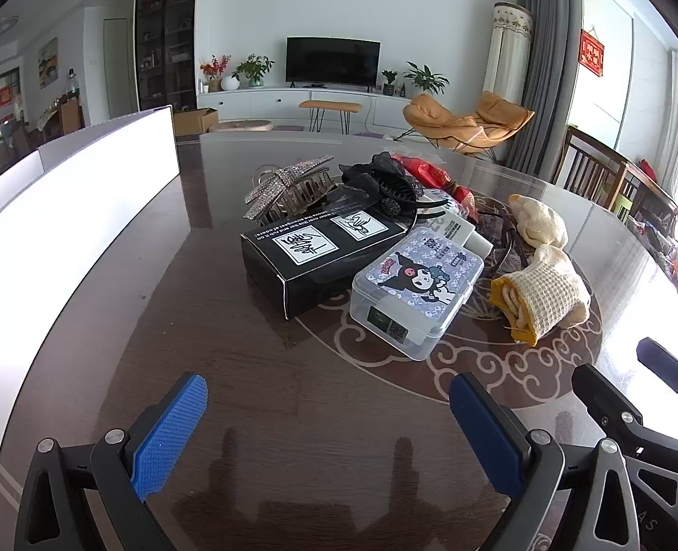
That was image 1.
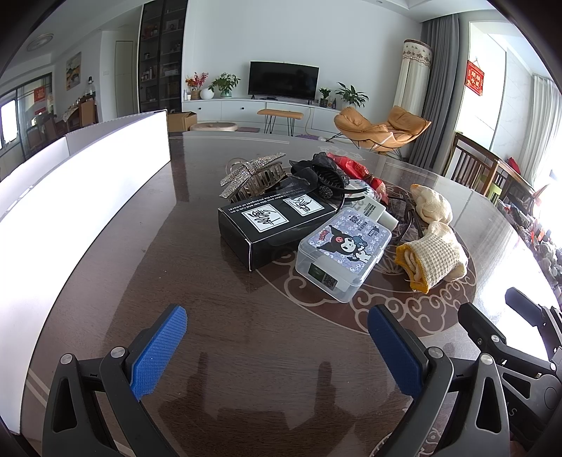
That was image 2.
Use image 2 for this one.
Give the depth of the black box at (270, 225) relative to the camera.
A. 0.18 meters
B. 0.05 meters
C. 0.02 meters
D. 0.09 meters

A.

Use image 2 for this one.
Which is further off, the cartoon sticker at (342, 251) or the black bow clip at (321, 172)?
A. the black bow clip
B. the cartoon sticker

A.

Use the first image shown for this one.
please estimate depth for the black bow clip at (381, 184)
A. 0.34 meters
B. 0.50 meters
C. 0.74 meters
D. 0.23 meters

D.

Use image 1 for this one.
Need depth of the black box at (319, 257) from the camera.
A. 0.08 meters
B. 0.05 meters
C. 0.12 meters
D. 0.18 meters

D.

